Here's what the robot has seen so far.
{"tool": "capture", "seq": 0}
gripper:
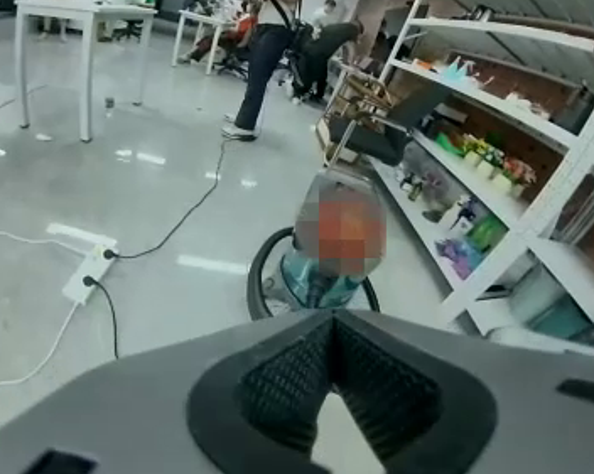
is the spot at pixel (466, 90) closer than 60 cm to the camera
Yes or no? No
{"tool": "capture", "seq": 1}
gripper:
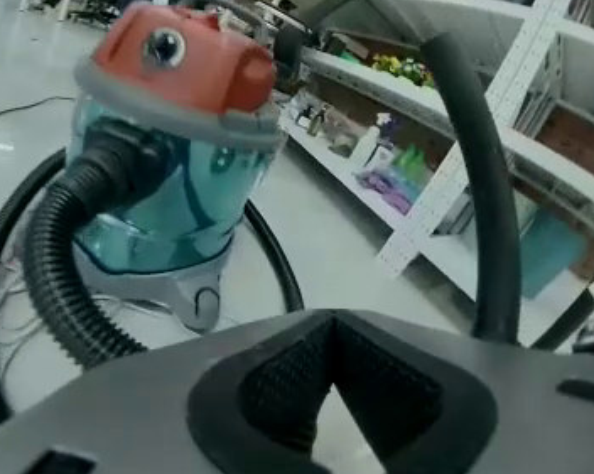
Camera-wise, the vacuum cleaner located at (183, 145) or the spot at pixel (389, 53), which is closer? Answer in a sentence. Between the vacuum cleaner located at (183, 145) and the spot at pixel (389, 53), the one that comes first in depth is the vacuum cleaner located at (183, 145).
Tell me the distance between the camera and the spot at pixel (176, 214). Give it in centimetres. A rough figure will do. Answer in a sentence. The camera's distance to the spot at pixel (176, 214) comes out to 31 cm.
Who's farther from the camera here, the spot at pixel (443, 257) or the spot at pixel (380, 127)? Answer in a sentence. Seen from the camera, of the spot at pixel (443, 257) and the spot at pixel (380, 127) the further one is the spot at pixel (380, 127).
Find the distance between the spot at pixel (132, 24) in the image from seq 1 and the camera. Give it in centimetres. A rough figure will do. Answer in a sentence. Measured from the camera, the spot at pixel (132, 24) in the image from seq 1 is 18 cm away.
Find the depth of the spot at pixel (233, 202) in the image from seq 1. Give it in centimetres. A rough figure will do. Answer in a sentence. The camera sees the spot at pixel (233, 202) in the image from seq 1 at a depth of 36 cm.
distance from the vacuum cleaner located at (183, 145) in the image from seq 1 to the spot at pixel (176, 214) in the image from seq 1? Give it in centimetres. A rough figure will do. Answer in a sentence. distance from the vacuum cleaner located at (183, 145) in the image from seq 1 to the spot at pixel (176, 214) in the image from seq 1 is roughly 10 cm
